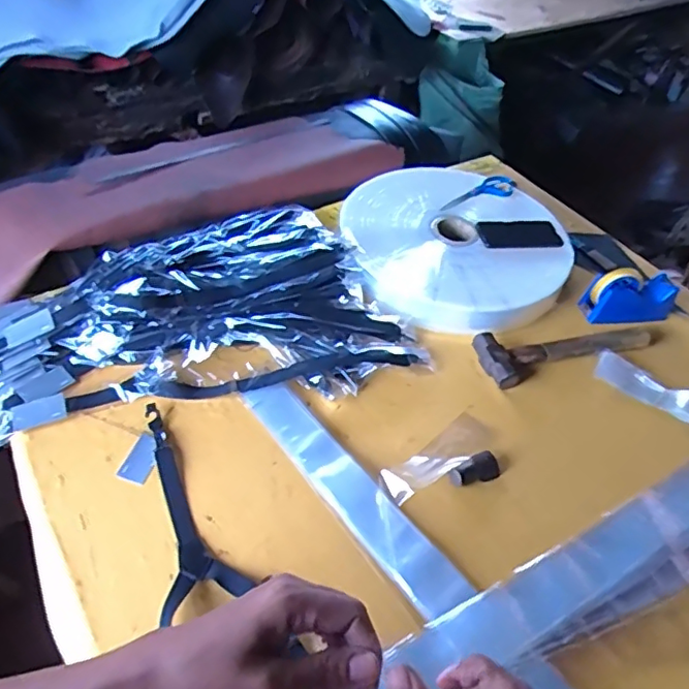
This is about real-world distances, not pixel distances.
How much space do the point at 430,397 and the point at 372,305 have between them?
0.20 metres

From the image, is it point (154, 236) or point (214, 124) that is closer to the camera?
point (154, 236)

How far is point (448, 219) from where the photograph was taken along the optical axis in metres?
1.13

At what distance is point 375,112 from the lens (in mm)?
1457

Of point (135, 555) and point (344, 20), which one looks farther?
point (344, 20)

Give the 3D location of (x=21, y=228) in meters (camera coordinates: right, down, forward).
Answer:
(-0.618, -0.222, 1.096)

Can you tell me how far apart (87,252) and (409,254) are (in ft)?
1.92

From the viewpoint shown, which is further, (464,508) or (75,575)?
(464,508)

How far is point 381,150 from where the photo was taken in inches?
50.56

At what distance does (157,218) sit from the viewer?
3.487 ft

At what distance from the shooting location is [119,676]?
1.120 feet

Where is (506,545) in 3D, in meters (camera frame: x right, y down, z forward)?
(0.213, 0.264, 0.766)

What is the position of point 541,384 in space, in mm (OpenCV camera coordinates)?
(321, 65, 943)

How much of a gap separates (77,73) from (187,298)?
3.088 feet

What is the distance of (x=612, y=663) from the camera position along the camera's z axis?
2.192 ft

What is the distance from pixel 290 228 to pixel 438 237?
0.28 metres

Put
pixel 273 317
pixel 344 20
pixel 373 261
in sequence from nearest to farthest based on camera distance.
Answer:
1. pixel 273 317
2. pixel 373 261
3. pixel 344 20

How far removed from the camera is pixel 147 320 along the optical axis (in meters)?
0.90

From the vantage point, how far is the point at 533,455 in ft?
2.84

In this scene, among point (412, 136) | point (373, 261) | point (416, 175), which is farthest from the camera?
point (412, 136)

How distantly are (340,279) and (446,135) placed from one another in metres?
0.64

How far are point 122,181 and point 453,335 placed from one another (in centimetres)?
73.5

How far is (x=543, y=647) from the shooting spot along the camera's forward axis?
0.67 metres
